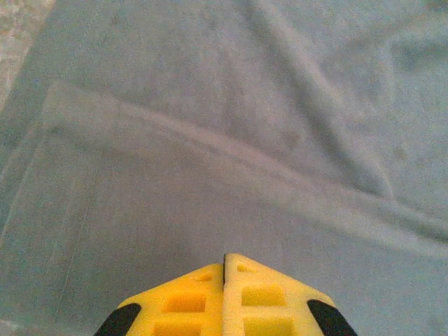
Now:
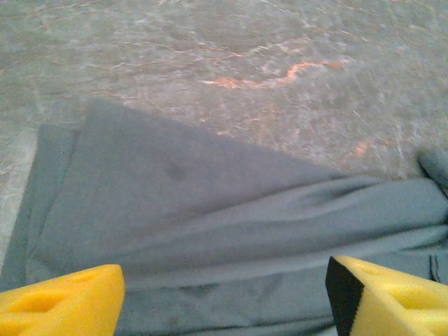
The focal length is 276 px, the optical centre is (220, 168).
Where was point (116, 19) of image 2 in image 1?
out of view
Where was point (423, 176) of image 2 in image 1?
out of view
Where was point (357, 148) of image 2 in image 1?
out of view
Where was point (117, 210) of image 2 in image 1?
[179, 132]
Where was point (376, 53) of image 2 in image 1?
out of view
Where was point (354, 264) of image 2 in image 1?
on the gripper
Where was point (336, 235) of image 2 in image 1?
out of view
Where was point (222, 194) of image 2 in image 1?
[344, 153]
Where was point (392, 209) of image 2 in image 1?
out of view
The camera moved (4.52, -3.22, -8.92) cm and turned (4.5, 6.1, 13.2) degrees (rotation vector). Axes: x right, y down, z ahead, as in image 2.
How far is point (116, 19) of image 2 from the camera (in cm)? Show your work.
In image 1: out of view, so can't triangulate
Depth by eye: about 23.2 cm
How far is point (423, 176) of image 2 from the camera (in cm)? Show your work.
In image 1: out of view, so can't triangulate
Depth by eye: about 32.8 cm
